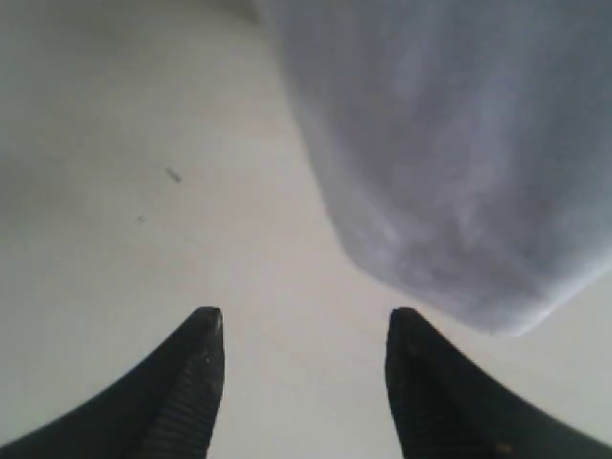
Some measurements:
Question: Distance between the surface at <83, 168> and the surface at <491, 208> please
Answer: 225 millimetres

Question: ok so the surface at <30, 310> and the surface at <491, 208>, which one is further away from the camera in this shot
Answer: the surface at <30, 310>

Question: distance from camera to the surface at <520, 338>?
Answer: 217 millimetres

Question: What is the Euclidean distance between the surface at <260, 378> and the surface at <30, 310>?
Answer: 144 millimetres

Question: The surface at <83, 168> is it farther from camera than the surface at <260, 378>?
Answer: yes

